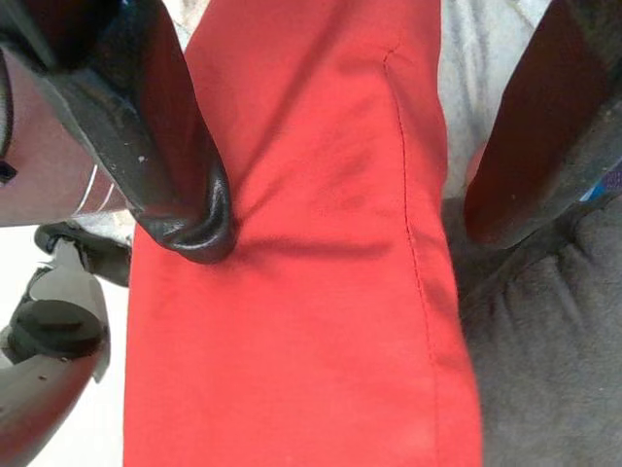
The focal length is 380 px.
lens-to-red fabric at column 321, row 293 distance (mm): 86
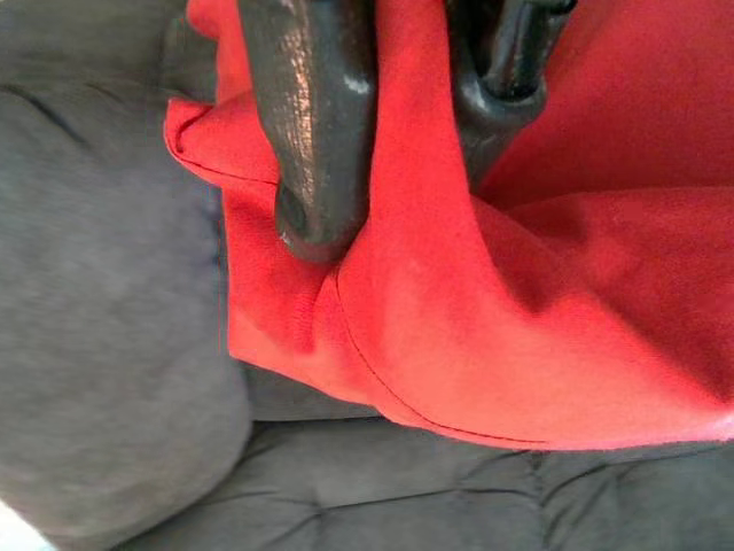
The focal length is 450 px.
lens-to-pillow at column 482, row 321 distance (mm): 62
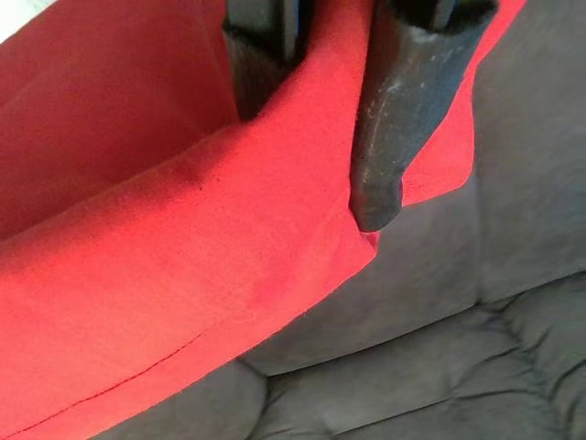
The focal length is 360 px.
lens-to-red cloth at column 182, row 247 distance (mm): 59
